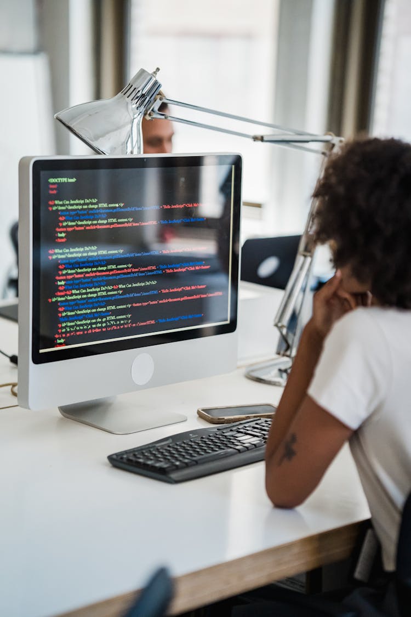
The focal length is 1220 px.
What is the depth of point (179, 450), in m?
1.948
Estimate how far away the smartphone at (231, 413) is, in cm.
216.2
